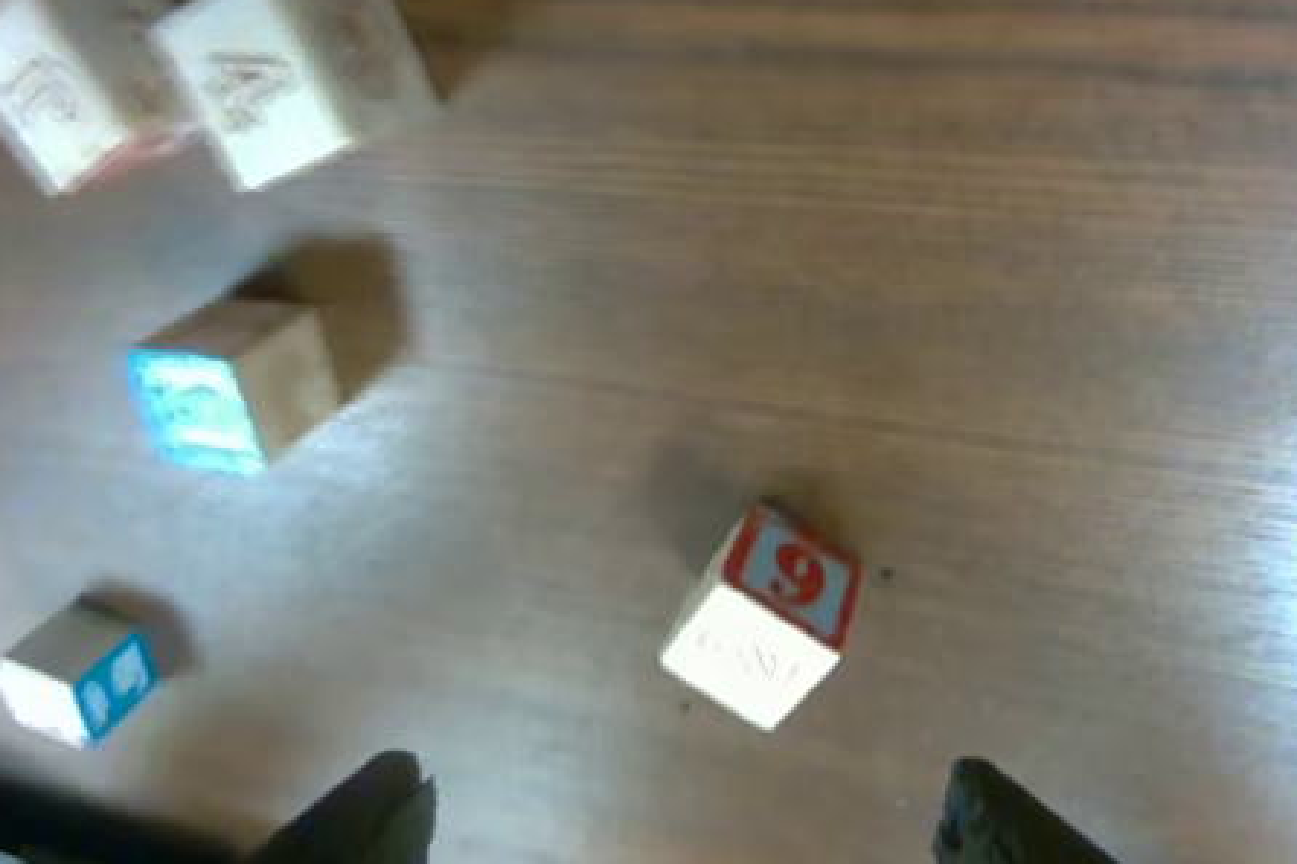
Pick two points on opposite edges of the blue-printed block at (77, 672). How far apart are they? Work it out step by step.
True size ≈ 4.2 cm
Edge pixels: (41, 626), (116, 722)
Size in the image = √((116 - 41)² + (722 - 626)²) = 122 px
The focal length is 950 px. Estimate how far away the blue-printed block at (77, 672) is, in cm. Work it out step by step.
Depth = focal length × true size / size in the image = 950 × 4.2 / 122 = 32.7 cm
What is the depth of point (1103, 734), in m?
0.216
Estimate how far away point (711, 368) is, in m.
0.198
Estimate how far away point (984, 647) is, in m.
0.213
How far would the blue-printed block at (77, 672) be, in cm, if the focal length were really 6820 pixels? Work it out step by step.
Depth = focal length × true size / size in the image = 6820 × 4.2 / 122 = 234.8 cm
